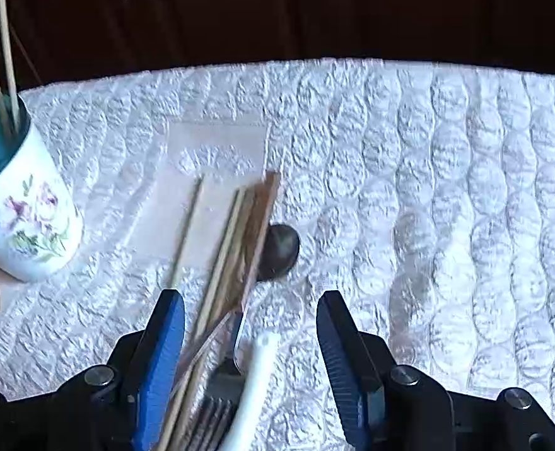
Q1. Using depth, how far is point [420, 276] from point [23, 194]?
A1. ~284 millimeters.

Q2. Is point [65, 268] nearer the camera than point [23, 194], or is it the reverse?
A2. Point [23, 194].

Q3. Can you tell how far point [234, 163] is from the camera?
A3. ~324 millimeters.

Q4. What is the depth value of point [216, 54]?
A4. ~814 millimeters.

